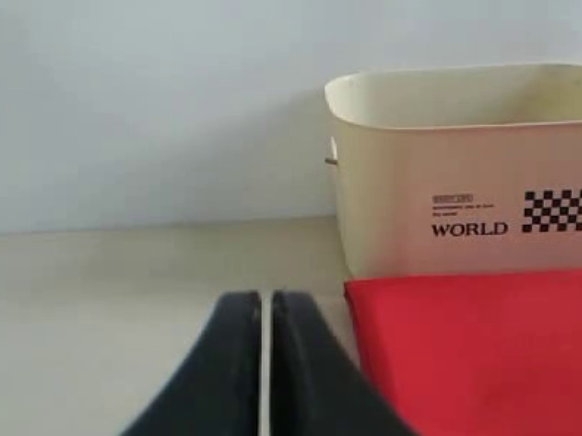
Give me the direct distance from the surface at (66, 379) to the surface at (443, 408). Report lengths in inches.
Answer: 9.9 inches
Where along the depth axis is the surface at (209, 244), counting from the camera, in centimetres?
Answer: 68.1 centimetres
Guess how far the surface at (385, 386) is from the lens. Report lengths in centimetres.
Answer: 46.0 centimetres
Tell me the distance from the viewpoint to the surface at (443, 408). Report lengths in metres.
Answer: 0.436 metres
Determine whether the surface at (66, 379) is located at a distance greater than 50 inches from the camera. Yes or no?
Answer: No
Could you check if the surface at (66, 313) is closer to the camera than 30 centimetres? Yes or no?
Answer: No
